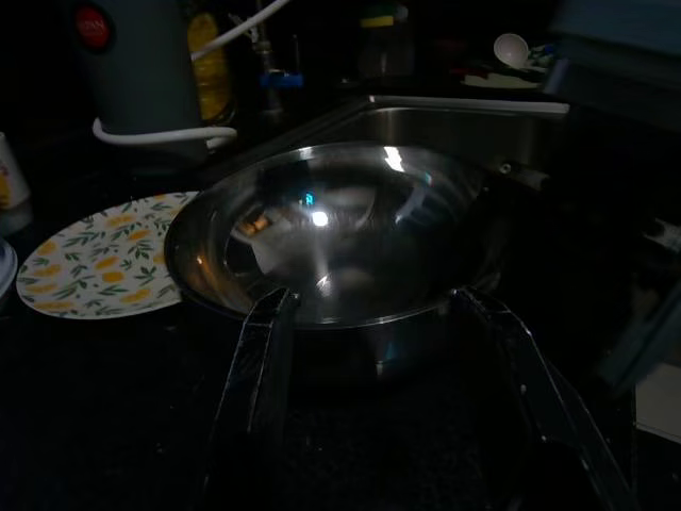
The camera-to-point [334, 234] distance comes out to 26.9 cm.
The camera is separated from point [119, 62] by 43.7 cm.
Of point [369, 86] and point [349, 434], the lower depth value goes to point [349, 434].
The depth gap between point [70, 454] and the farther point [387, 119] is 64.6 cm.
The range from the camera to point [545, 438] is 6.2 cm.
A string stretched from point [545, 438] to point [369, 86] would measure 91.7 cm.
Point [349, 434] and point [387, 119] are 73.3 cm apart.
